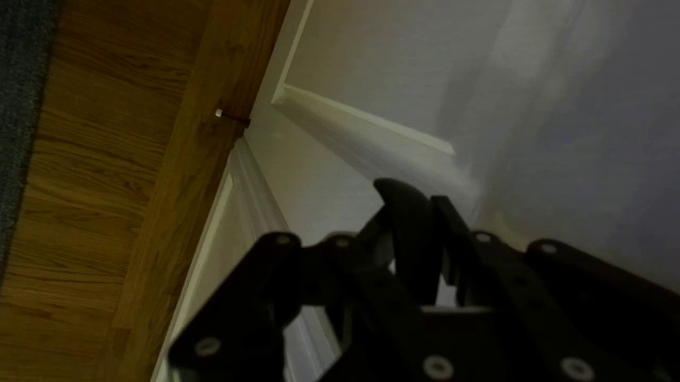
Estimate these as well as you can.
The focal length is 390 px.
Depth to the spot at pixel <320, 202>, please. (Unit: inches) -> 15.4
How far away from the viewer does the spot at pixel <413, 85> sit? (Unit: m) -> 0.290
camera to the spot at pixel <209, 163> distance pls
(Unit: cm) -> 97.6
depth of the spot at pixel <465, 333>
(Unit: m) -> 0.088
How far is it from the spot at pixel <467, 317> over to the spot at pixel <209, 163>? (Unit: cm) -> 95.9
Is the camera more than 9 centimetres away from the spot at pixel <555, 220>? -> yep
